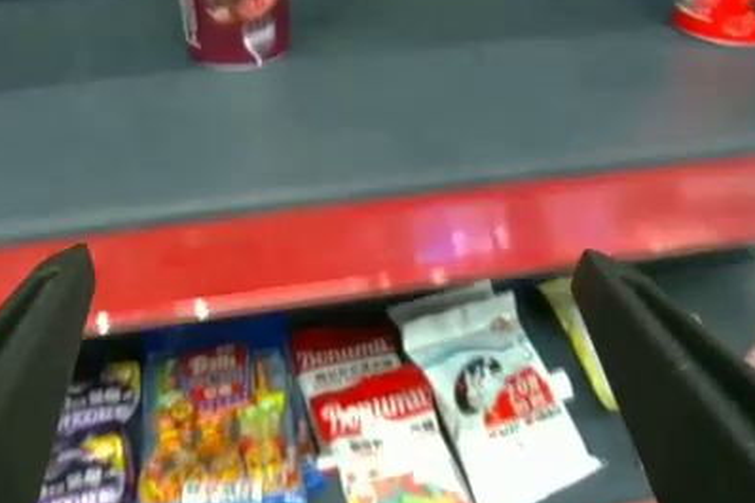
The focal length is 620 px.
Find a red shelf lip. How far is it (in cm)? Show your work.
Location: (336, 251)
Endpoints: (385, 200), (397, 292)
Apparent span = sqrt((397 - 385)**2 + (292 - 200)**2) = 93 px
True span ~ 4.2 cm
Distance from the camera = focal length * true span / apparent span = 620 * 4.2 / 93 = 28.0 cm
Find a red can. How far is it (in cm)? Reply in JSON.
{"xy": [740, 4], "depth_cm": 35.3}
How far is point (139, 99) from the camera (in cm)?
33.7
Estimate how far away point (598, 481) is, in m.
0.609
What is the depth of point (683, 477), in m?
0.093
